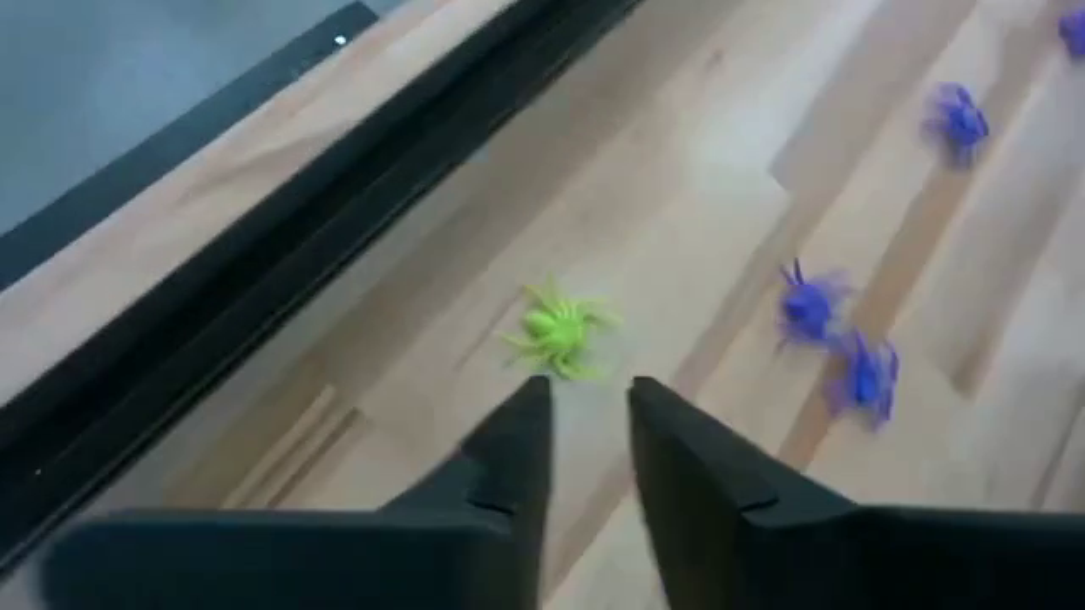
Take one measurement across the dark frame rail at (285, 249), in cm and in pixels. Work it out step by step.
Actual span ≈ 2.4 cm
Edges: (250, 209), (321, 289)
Span in pixels = √((321 − 250)² + (289 − 209)²) = 107 px
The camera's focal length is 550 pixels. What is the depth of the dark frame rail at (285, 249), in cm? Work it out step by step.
Distance from the camera = focal length × actual span ÷ span in pixels = 550 × 2.4 ÷ 107 = 12.3 cm
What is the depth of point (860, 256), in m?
0.194
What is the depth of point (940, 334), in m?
0.200
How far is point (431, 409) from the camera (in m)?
0.139
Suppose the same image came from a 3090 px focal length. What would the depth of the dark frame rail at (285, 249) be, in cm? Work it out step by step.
Distance from the camera = focal length × actual span ÷ span in pixels = 3090 × 2.4 ÷ 107 = 69.3 cm
